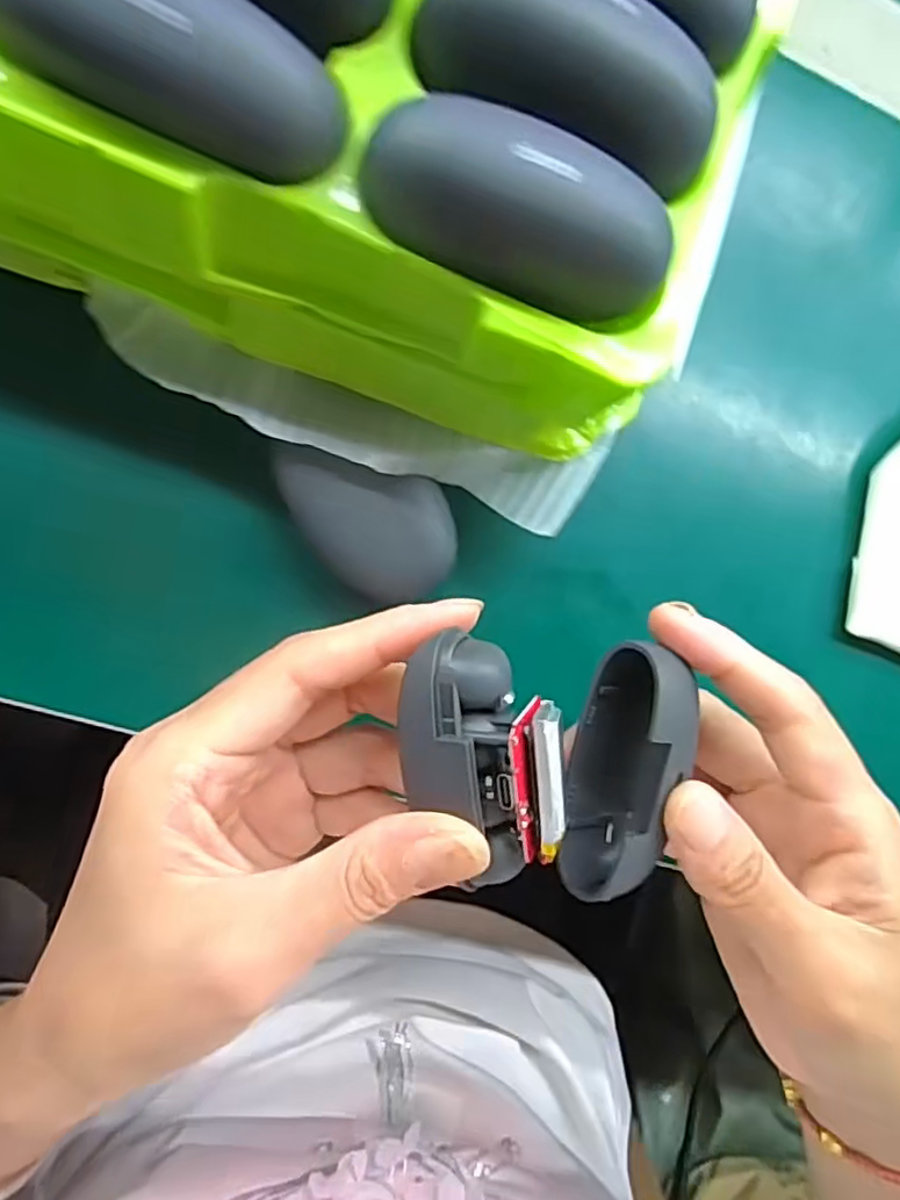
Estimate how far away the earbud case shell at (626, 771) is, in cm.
19.3
